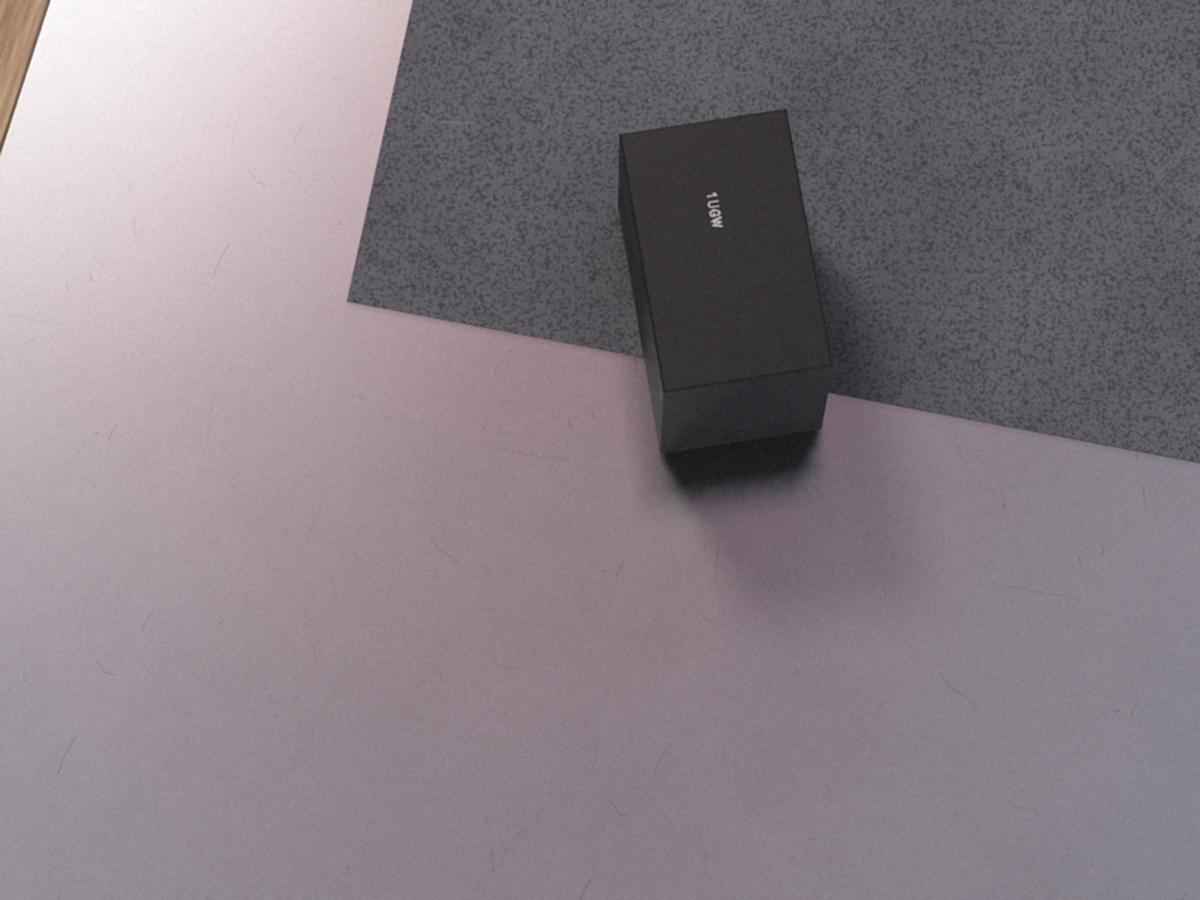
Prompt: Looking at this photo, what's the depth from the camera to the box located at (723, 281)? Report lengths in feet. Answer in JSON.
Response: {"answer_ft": 5.3}

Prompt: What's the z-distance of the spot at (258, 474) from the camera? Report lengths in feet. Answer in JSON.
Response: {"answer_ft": 5.6}

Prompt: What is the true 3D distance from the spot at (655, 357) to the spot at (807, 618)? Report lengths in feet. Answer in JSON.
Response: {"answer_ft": 0.4}

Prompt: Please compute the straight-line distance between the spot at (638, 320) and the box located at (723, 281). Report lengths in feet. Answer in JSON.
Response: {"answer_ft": 0.3}

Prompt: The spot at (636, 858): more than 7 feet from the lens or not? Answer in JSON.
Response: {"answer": false}

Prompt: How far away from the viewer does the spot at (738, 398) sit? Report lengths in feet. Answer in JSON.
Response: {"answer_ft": 5.4}

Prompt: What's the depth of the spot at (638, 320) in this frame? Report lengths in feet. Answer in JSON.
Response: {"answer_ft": 5.6}

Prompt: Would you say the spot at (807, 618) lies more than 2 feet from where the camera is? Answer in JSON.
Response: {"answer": true}

